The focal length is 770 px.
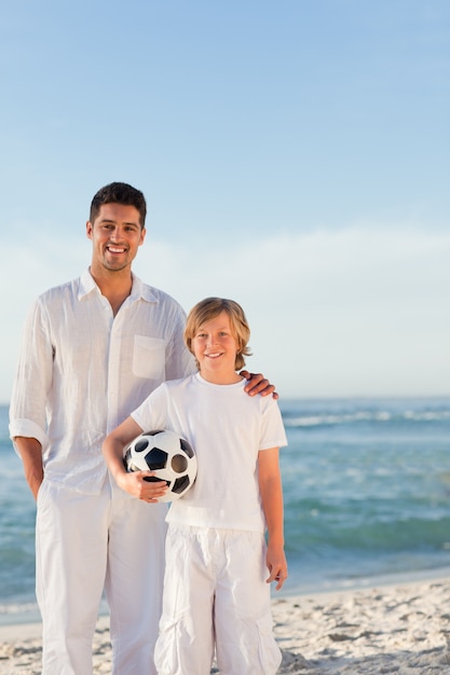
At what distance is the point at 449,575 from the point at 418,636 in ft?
10.1

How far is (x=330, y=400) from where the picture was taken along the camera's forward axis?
70.5 metres

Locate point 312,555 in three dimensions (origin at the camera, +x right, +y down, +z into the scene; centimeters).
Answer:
(107, 267, 939)

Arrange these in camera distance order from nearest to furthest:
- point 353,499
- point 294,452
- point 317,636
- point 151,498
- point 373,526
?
1. point 151,498
2. point 317,636
3. point 373,526
4. point 353,499
5. point 294,452

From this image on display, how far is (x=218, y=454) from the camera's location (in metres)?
3.19

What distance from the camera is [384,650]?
4996 mm

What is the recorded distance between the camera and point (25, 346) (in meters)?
3.51

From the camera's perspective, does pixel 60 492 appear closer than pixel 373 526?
Yes

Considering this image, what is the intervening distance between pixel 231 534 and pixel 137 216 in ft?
4.85

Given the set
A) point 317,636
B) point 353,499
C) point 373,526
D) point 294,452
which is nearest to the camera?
point 317,636

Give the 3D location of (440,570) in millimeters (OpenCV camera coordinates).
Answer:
(2381, 2577, 8477)

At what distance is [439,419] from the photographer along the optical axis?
34094 millimetres

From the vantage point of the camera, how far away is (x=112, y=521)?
11.2ft

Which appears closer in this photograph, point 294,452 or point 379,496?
point 379,496

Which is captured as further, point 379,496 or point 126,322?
point 379,496

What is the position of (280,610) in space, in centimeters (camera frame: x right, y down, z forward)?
(46, 228, 639)

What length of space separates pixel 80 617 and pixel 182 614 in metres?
0.59

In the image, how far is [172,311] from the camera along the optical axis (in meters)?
3.69

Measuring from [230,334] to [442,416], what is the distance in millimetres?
35189

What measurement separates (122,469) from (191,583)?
54cm

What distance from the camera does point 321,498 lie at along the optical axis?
1298cm

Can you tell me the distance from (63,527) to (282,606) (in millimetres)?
3741

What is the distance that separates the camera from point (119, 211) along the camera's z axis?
3463mm
